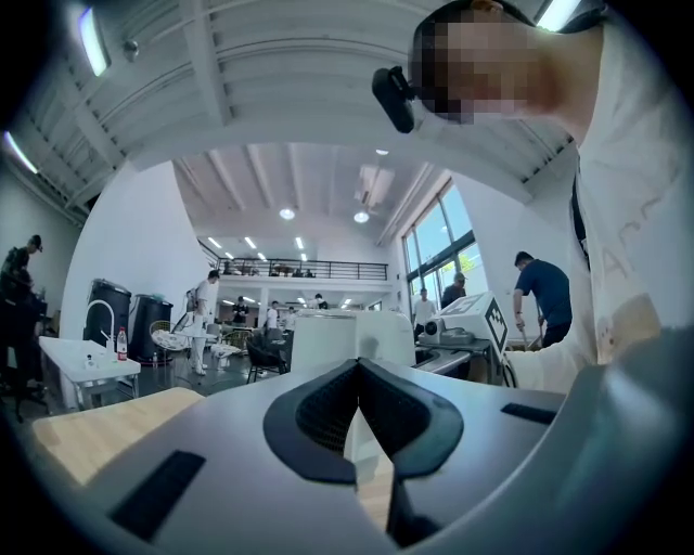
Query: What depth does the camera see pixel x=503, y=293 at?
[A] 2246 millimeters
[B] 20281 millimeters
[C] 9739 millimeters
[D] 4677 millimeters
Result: [A]
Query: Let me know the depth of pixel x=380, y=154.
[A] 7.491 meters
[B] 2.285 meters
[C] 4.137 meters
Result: [C]
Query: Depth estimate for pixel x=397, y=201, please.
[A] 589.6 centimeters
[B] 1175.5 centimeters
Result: [A]
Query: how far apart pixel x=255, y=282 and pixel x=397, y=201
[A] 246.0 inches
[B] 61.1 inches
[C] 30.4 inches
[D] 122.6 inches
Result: [A]
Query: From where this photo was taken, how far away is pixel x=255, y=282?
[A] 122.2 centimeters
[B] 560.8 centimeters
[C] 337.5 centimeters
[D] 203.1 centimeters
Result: [B]
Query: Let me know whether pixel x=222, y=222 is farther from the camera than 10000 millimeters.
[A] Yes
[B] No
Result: [B]
